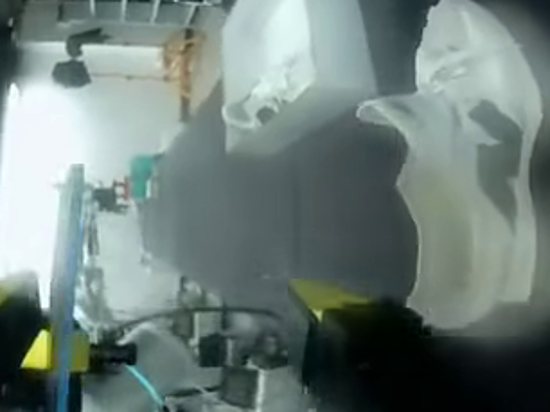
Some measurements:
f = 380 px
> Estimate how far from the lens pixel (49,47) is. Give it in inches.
162.8 inches, roughly.
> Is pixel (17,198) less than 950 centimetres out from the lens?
yes
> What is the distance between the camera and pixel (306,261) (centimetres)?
It's about 67.5 centimetres away.
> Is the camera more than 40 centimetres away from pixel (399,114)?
no
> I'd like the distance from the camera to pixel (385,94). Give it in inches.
18.5 inches or so.
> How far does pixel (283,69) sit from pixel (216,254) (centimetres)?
roughly 76.6 centimetres
